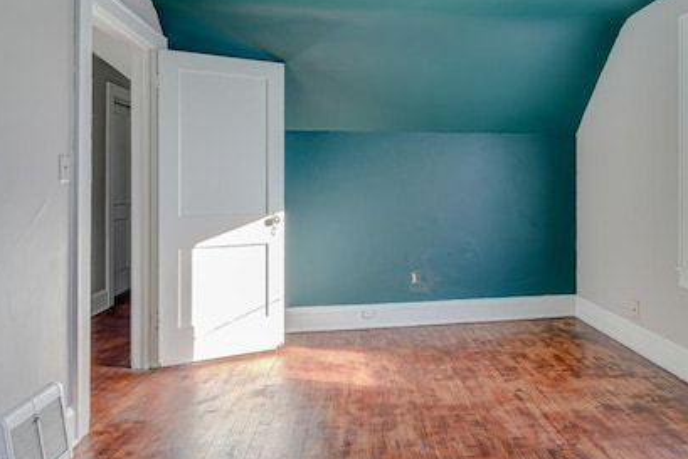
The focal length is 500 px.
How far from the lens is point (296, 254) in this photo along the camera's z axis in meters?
3.99

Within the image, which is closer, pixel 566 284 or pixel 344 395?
pixel 344 395

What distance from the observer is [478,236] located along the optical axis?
4048 millimetres

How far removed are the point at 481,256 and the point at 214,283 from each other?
207 centimetres

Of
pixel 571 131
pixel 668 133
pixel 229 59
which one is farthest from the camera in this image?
pixel 571 131

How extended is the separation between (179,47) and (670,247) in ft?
11.1

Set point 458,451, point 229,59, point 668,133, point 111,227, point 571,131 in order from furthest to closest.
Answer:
point 111,227 → point 571,131 → point 229,59 → point 668,133 → point 458,451

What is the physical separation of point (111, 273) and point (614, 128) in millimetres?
4598

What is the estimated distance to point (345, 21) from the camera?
3.17 meters

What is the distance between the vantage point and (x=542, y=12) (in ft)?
9.68

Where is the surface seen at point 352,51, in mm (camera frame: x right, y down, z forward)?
(66, -1235, 3389)

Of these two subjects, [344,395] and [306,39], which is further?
[306,39]

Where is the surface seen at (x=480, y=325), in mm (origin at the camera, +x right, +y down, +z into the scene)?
(1104, 765, 3956)

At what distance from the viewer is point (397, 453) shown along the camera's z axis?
216cm

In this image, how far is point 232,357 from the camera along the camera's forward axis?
3.48 meters

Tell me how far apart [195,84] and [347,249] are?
162 centimetres

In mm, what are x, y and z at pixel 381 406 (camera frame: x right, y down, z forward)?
(205, 894, 2631)

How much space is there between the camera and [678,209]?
2.62 meters

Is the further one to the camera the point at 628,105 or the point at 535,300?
the point at 535,300

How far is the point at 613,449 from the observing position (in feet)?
6.67

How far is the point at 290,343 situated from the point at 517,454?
200cm

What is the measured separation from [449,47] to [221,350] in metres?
2.52

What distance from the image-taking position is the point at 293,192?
397 cm
